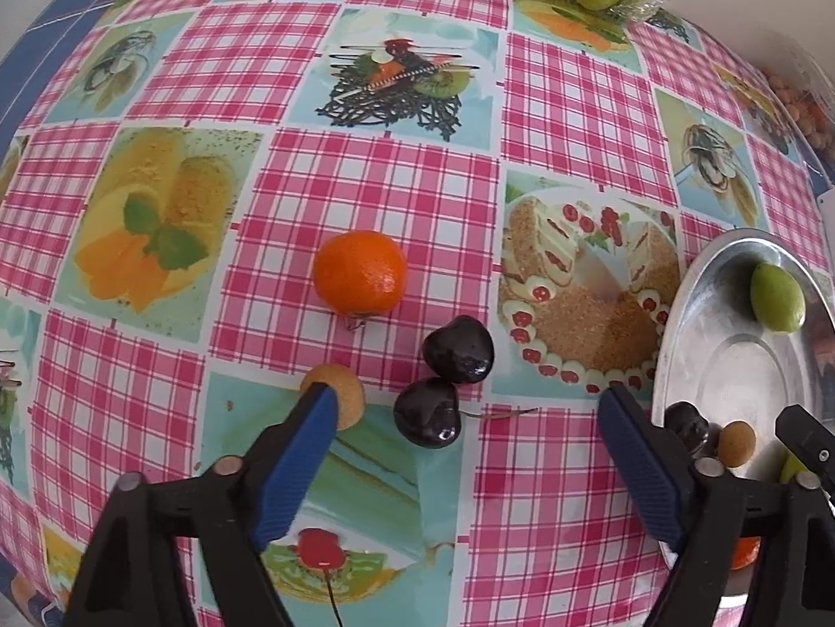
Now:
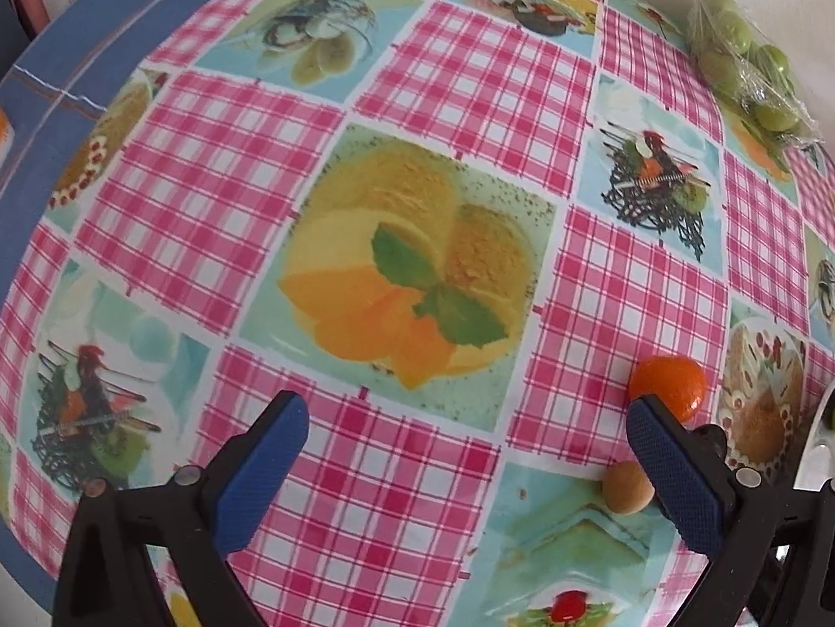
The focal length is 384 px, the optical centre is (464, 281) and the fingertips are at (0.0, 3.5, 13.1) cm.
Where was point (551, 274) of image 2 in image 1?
[250, 192]
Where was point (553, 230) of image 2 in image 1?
[257, 155]
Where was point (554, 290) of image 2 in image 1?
[252, 206]
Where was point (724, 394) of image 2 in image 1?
[509, 282]
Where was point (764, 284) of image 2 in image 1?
[575, 151]
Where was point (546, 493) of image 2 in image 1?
[252, 405]
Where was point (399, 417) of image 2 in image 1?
[133, 338]
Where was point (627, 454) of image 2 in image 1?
[342, 359]
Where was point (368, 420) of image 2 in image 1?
[116, 344]
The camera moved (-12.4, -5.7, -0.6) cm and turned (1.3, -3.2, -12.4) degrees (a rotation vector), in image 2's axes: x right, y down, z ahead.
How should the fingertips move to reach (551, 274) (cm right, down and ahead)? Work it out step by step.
In image 1: (250, 192)
Lens distortion: too large to triangulate
Depth by eye ≈ 17.6 cm
Right of the camera = (x − centre x) × depth ÷ focal length = (551 − 464) × 17.6 ÷ 384 = 4.0 cm
Down from the camera = (y − centre y) × depth ÷ focal length = (274 − 281) × 17.6 ÷ 384 = -0.3 cm
From the fingertips = (right, down, depth) − fingertips = (4.0, -0.3, 17.6) − (0.0, 3.5, 13.1) = (4.0, -3.8, 4.5) cm
Between the fingers? no
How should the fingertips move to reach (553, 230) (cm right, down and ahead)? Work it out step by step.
In image 1: (257, 155)
Lens distortion: too large to triangulate
Depth by eye ≈ 18.2 cm
Right of the camera = (x − centre x) × depth ÷ focal length = (553 − 464) × 18.2 ÷ 384 = 4.2 cm
Down from the camera = (y − centre y) × depth ÷ focal length = (230 − 281) × 18.2 ÷ 384 = -2.4 cm
From the fingertips = (right, down, depth) − fingertips = (4.2, -2.4, 18.2) − (0.0, 3.5, 13.1) = (4.2, -5.9, 5.1) cm
Between the fingers? no
